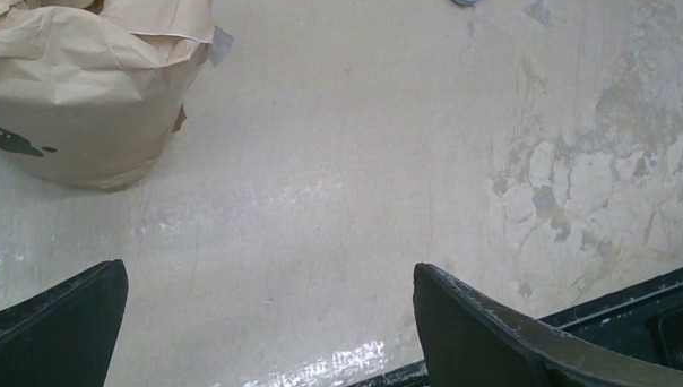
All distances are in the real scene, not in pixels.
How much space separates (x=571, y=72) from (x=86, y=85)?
1.367 ft

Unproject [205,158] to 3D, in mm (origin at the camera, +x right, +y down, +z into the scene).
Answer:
(-83, -21, 289)

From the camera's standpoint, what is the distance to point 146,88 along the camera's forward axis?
16.4cm

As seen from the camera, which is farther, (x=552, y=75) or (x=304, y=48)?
(x=552, y=75)

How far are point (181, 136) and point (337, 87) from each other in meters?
0.114

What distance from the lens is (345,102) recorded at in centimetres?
34.0

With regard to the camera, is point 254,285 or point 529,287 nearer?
point 254,285

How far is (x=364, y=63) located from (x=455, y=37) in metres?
0.090

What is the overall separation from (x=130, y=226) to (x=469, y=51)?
29.0cm

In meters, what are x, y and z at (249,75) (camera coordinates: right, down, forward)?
(-0.060, -0.076, 0.311)

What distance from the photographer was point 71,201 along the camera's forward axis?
9.88 inches

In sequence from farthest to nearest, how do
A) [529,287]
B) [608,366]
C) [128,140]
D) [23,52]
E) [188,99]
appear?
[529,287] > [188,99] > [128,140] > [23,52] > [608,366]

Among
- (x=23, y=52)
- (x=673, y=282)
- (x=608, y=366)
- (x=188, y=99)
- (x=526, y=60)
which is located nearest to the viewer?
(x=608, y=366)

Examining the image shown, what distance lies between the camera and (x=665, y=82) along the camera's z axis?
509 millimetres

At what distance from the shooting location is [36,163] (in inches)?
8.30

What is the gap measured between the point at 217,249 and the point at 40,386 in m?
0.194

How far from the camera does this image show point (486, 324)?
9.8 cm

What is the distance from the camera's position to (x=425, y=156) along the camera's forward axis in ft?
1.191

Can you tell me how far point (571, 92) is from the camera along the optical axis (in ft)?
1.461

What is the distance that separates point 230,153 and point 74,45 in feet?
0.492

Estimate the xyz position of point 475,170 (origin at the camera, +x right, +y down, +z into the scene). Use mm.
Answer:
(100, -18, 382)

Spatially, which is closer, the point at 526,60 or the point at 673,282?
the point at 526,60

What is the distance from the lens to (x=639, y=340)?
424 mm
